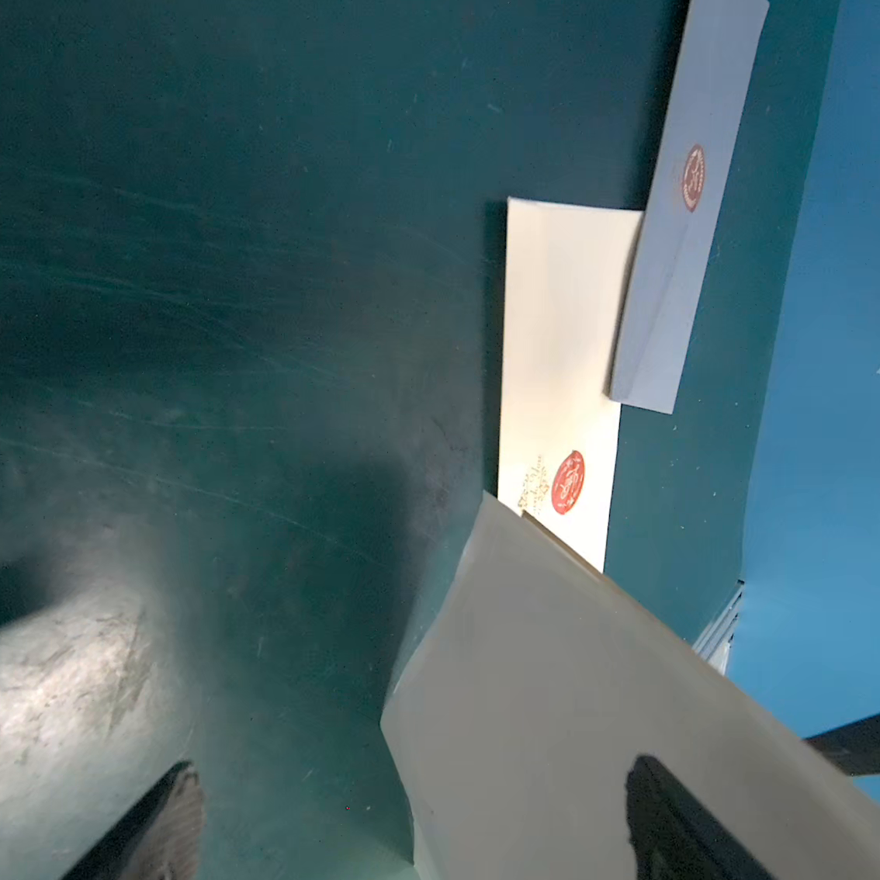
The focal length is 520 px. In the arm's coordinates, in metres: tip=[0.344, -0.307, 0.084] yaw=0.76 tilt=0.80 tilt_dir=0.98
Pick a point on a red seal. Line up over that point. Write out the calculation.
Red seal: pixel (572, 472)
Going straight down, the gripper lands at: (236, 605)
Offset right in the picture ≈ 0.173 m
Offset up in the picture ≈ -0.006 m (as if seen from straight overhead; perspective puts the point's pixel above the landing spot)
Picture right, in the arm's axes = (cos(yaw), sin(yaw)) = (cos(0.76), sin(0.76)) = (0.725, 0.689)
Picture up, in the arm's axes = (-sin(yaw), cos(yaw)) = (-0.689, 0.725)
Move = offset right * picture right + offset up * picture up = 0.173 * (0.725, 0.689) + (-0.006) * (-0.689, 0.725) = (0.130, 0.115) m
New position = tip + move = (0.344, -0.307) + (0.130, 0.115) = (0.474, -0.192) m
Distance to move = sqrt(0.130^2 + 0.115^2) = 0.174 m
Lined up before the move (within 0.02 m)? 0.174 >= 0.02, so no
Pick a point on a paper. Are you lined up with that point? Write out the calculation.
Paper: pixel (566, 243)
Going straight down, the gripper lands at: (236, 605)
Offset right in the picture ≈ 0.150 m
Offset up in the picture ≈ 0.092 m
Picture right, in the arm's axes = (cos(yaw), sin(yaw)) = (cos(0.76), sin(0.76)) = (0.725, 0.689)
Picture up, in the arm's axes = (-sin(yaw), cos(yaw)) = (-0.689, 0.725)
Move = offset right * picture right + offset up * picture up = 0.150 * (0.725, 0.689) + 0.092 * (-0.689, 0.725) = (0.045, 0.170) m
New position = tip + move = (0.344, -0.307) + (0.045, 0.170) = (0.389, -0.137) m
Distance to move = sqrt(0.045^2 + 0.170^2) = 0.176 m
Lined up (within 0.02 m)? 0.176 >= 0.02, so no
